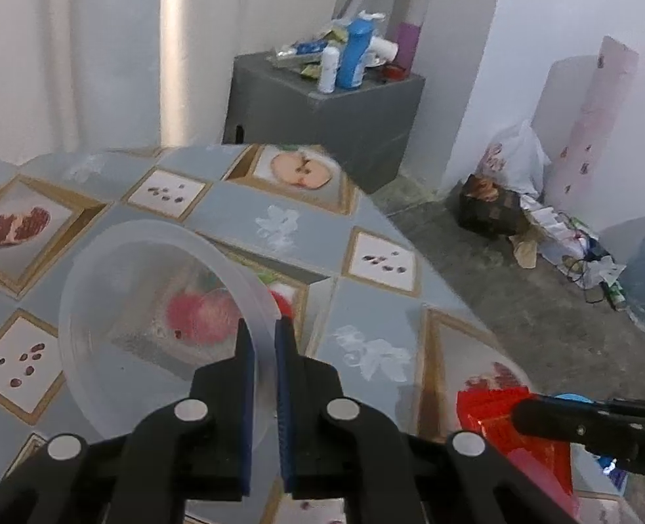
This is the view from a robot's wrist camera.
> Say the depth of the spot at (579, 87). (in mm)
about 1246 millimetres
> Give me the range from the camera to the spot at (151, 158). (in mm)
about 376 millimetres
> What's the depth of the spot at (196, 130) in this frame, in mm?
about 952 millimetres
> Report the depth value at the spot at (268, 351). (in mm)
about 113 millimetres
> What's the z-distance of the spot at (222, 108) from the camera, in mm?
about 956 millimetres
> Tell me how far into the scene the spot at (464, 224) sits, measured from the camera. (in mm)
about 1268 millimetres
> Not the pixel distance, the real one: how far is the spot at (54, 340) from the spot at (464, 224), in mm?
about 1246 millimetres
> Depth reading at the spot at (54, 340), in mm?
about 212 millimetres
